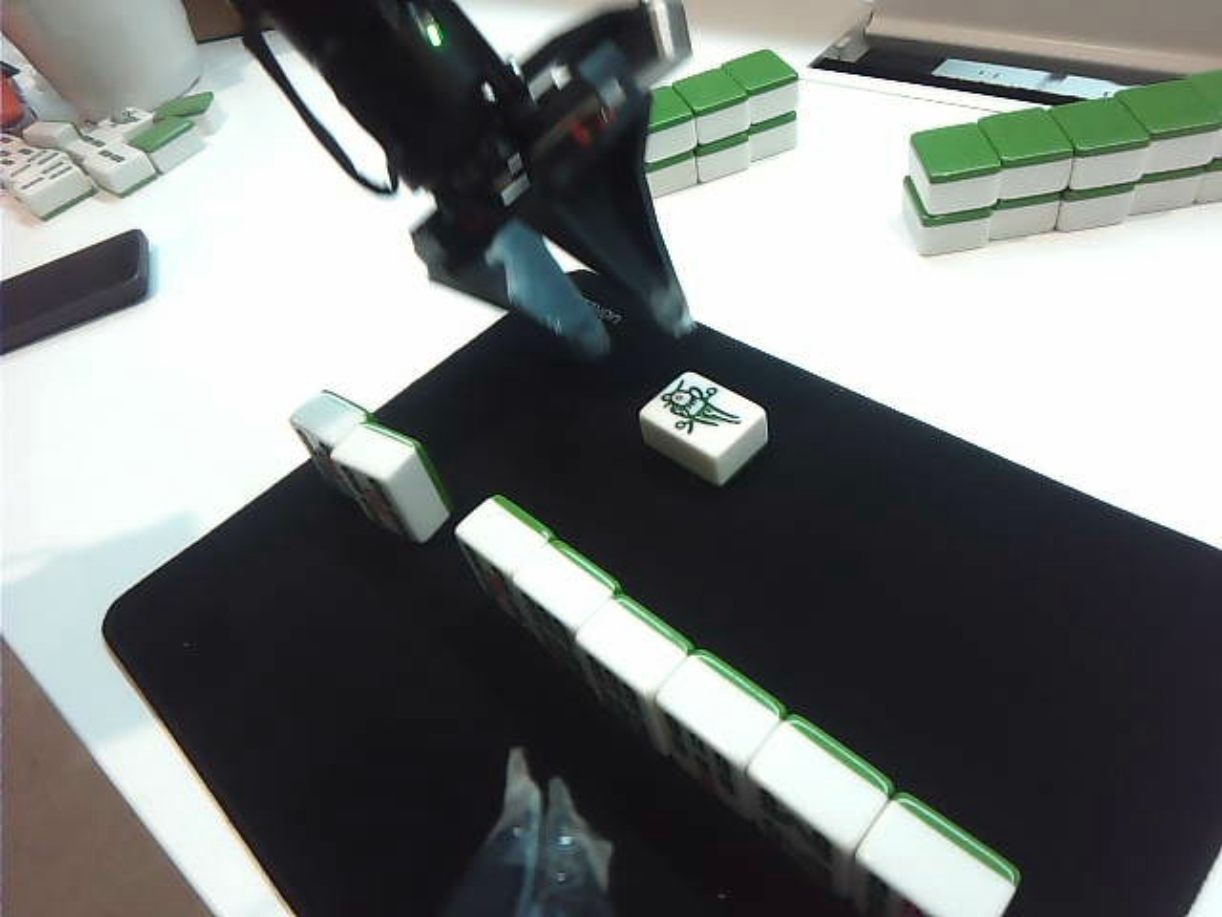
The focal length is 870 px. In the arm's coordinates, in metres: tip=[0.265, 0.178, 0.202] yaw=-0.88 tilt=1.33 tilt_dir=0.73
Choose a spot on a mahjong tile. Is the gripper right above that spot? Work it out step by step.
Mahjong tile: at (703, 425)
Going straight down, the gripper lands: below the picture
Error right in the picture ~ 0.013 m
Error up in the picture ~ 0.212 m
Picture right, in the arm's axes = (cos(yaw), sin(yaw)) = (cos(-0.88), sin(-0.88)) = (0.637, -0.771)
Picture up, in the arm's axes = (-sin(yaw), cos(yaw)) = (0.771, 0.637)
Move = error right * picture right + error up * picture up = 0.013 * (0.637, -0.771) + 0.212 * (0.771, 0.637) = (0.172, 0.125) m
Goal = tip + move = (0.265, 0.178) + (0.172, 0.125) = (0.437, 0.303) m
Length of the move = sqrt(0.172**2 + 0.125**2) = 0.213 m
Lined up (within 0.02 m)? 0.213 >= 0.02, so no
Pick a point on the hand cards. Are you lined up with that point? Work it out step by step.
Hand cards: at (661, 698)
Going straight down, the gripper lands: below the picture
Error right in the picture ~ -0.004 m
Error up in the picture ~ 0.083 m
Picture right, in the arm's axes = (cos(yaw), sin(yaw)) = (cos(-0.88), sin(-0.88)) = (0.637, -0.771)
Picture up, in the arm's axes = (-sin(yaw), cos(yaw)) = (0.771, 0.637)
Move = error right * picture right + error up * picture up = -0.004 * (0.637, -0.771) + 0.083 * (0.771, 0.637) = (0.061, 0.056) m
Goal = tip + move = (0.265, 0.178) + (0.061, 0.056) = (0.326, 0.234) m
Length of the move = sqrt(0.061**2 + 0.056**2) = 0.083 m
Lined up (within 0.02 m)? 0.083 >= 0.02, so no
